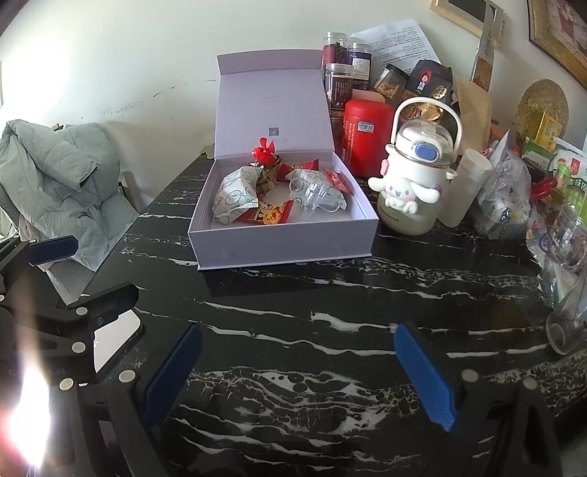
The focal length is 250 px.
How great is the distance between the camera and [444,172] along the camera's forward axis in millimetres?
269

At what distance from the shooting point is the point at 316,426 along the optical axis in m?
0.16

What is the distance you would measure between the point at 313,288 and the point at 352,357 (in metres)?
0.09

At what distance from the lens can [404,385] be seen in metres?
0.18

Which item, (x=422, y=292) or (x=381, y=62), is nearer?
(x=422, y=292)

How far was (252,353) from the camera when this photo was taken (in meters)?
0.21

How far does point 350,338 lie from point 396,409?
3.42 inches

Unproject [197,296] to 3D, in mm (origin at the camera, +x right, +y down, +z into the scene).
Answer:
(-112, 66, 266)

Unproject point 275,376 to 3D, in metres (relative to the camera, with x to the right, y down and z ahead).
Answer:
(-0.017, 0.124, 0.198)

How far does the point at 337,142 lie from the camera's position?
49.4cm

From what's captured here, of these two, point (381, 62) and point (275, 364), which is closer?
point (275, 364)

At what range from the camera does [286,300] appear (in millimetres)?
263

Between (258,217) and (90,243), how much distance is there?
2.052ft

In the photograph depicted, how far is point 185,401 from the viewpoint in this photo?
0.564 feet

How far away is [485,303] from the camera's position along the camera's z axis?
0.24 metres

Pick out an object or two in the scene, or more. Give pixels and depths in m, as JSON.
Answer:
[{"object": "open lilac box", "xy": [283, 244], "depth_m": 0.286}, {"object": "white cartoon bottle", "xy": [413, 176], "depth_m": 0.277}, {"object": "red tin", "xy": [366, 130], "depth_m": 0.418}]

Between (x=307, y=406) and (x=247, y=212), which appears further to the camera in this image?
(x=247, y=212)

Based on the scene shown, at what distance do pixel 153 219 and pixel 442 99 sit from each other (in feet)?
1.77
